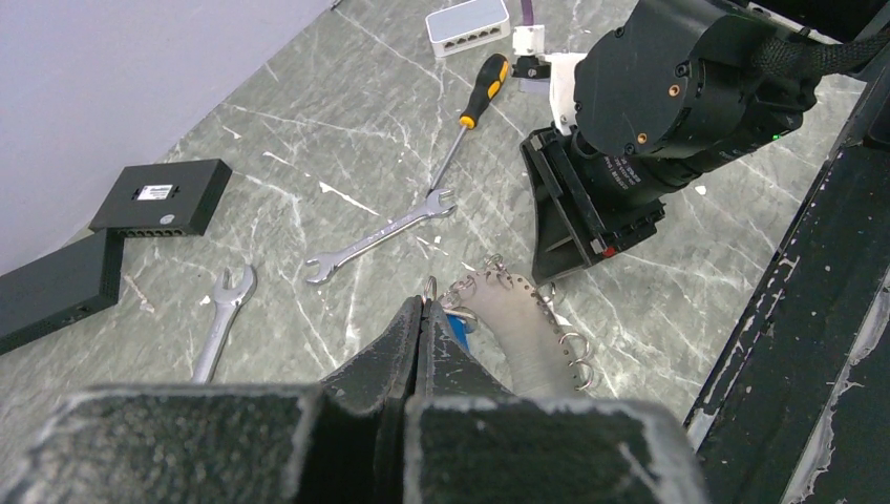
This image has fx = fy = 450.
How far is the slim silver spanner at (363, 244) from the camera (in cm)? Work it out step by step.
Real size ≈ 14.1 cm
Edge pixels: (319, 269), (441, 203)
Size in pixels = √((441 - 319)² + (269 - 203)²) = 139 px
Distance from the camera = focal length × real size / size in pixels = 450 × 14.1 / 139 = 45.6 cm
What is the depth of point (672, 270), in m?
0.373
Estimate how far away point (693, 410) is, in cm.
31.8
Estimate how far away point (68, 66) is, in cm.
52.4
